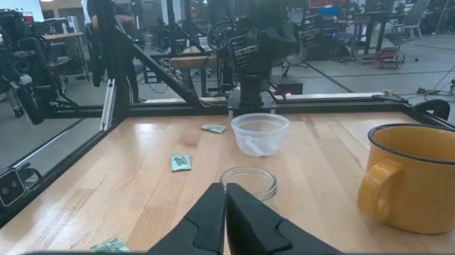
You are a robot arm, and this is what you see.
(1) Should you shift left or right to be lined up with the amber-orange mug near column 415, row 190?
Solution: right
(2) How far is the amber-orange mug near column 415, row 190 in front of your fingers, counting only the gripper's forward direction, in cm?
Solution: 15.2 centimeters
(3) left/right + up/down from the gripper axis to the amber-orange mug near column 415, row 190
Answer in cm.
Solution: 20.9 centimeters to the right; 7.8 centimeters down
